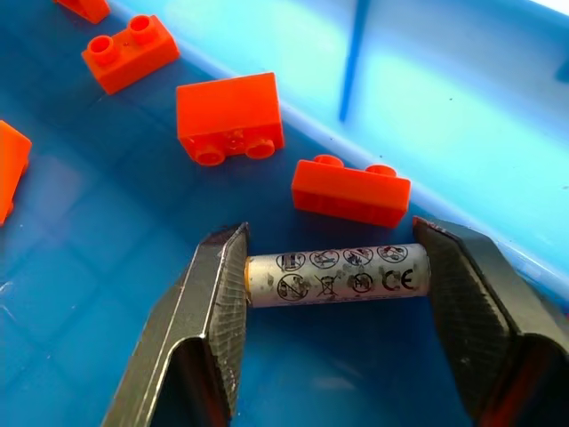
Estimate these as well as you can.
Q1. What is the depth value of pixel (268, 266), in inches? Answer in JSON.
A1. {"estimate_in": 3.6}

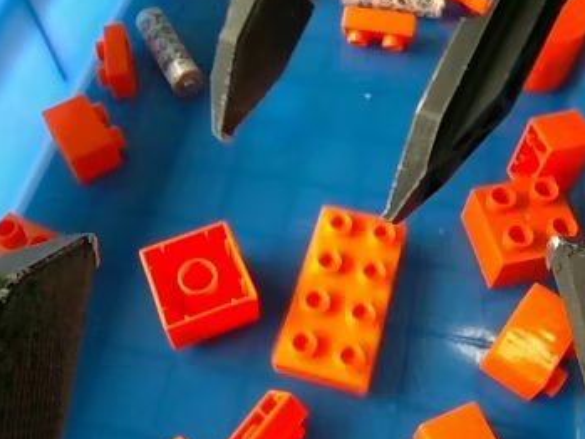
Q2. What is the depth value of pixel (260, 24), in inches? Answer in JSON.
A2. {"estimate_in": 7.2}

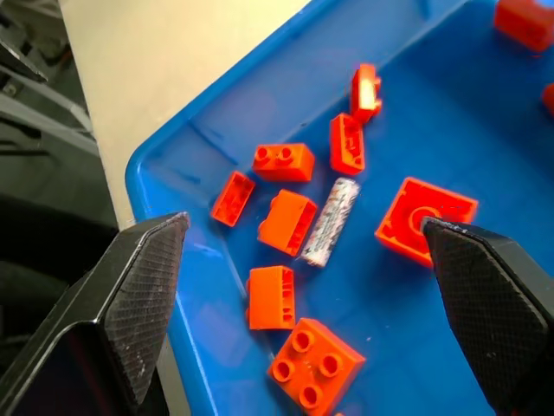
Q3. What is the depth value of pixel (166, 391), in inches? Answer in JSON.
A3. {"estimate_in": 7.7}

